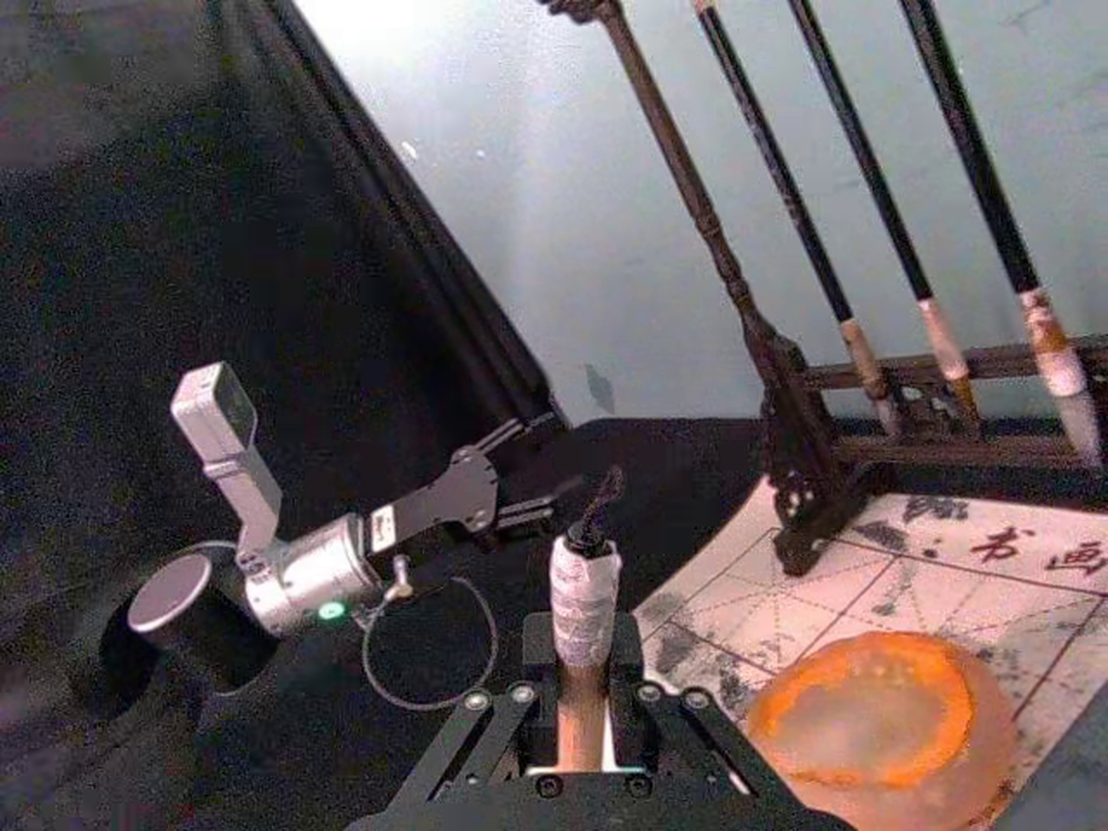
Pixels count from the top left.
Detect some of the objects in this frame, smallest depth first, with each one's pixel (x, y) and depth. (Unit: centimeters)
- orange bowl: [899, 731], 25.8 cm
- white calligraphy practice mat: [1024, 589], 30.5 cm
- dark wooden brush stand: [821, 475], 40.1 cm

